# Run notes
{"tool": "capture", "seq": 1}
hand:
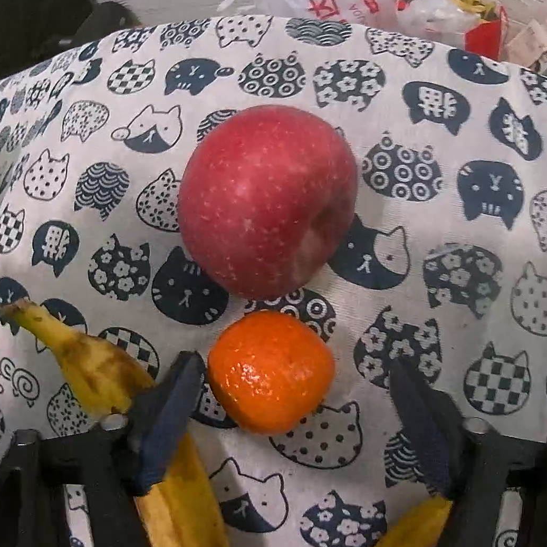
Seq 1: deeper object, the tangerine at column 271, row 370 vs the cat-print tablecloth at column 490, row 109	cat-print tablecloth
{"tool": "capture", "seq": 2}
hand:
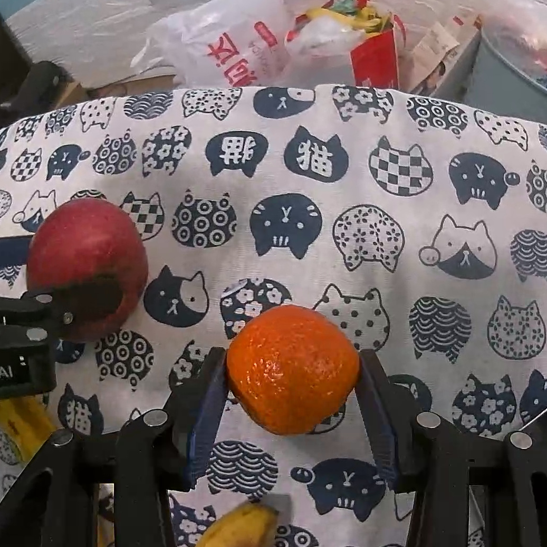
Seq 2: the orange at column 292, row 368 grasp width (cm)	4.1
